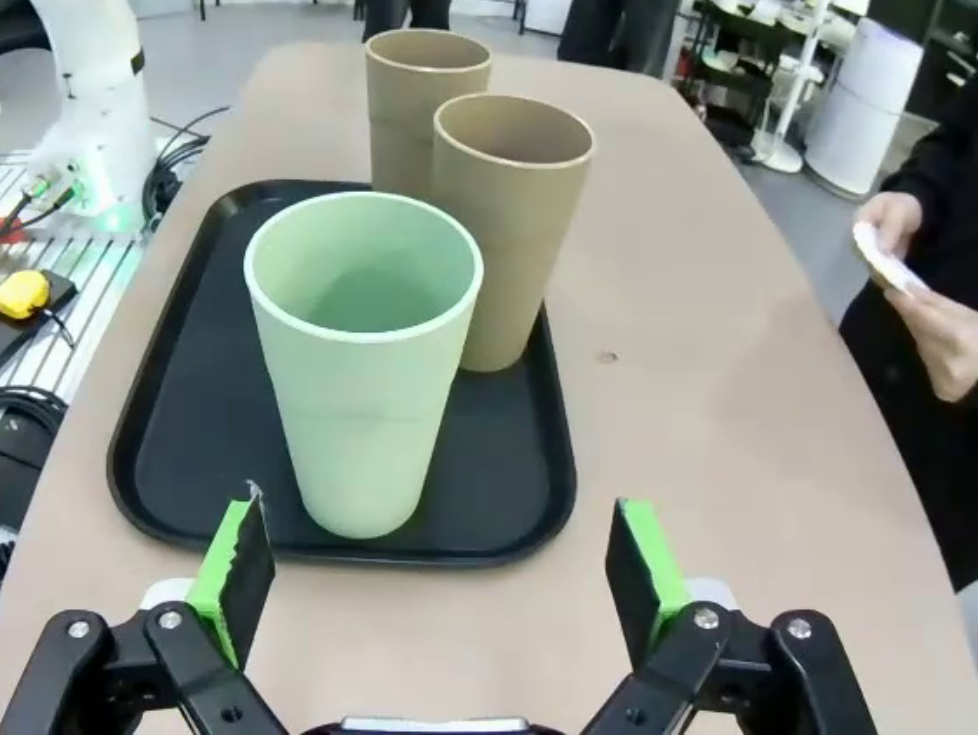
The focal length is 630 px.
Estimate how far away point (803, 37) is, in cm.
231.8
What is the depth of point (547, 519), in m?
0.327
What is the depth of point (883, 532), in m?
0.335
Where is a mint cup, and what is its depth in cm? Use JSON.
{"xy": [366, 361], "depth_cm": 20.6}
